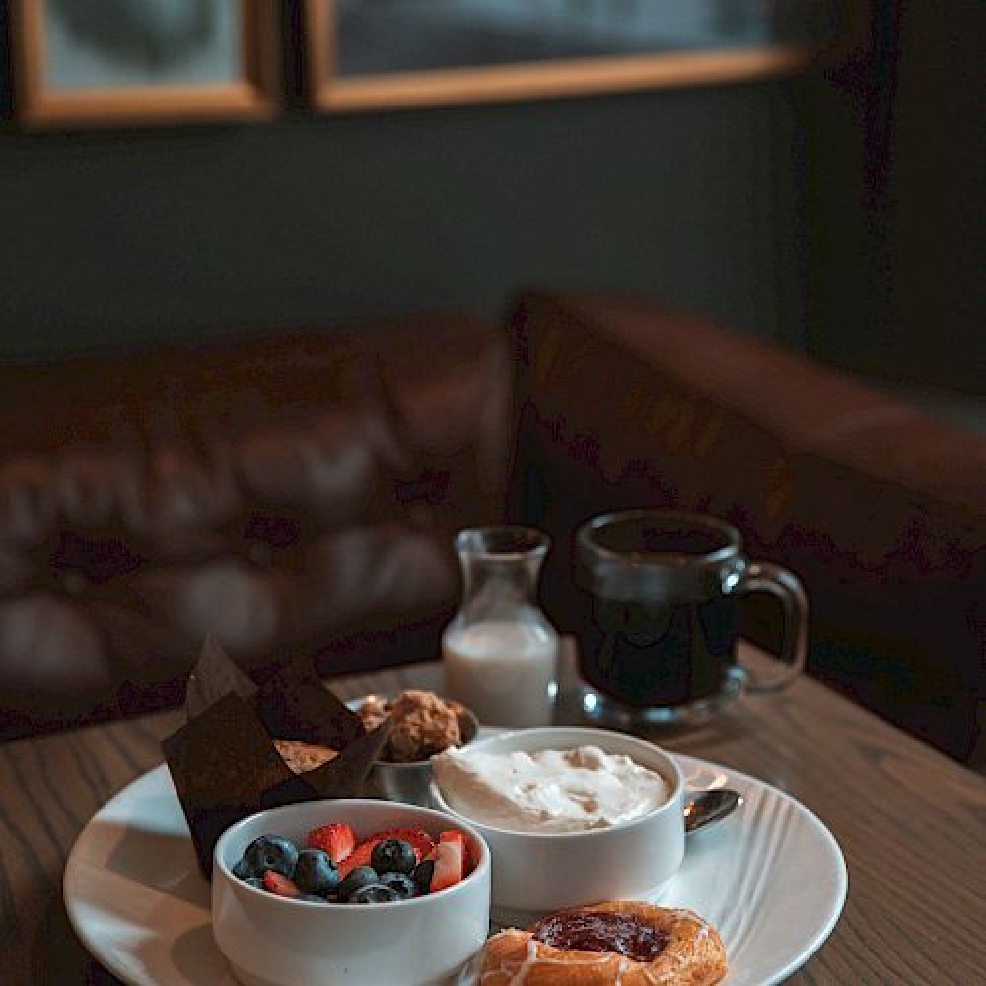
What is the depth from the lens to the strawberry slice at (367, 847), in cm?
93.1
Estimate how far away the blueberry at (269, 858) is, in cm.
91.9
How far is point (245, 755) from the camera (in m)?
0.984
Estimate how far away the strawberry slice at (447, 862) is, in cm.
90.7
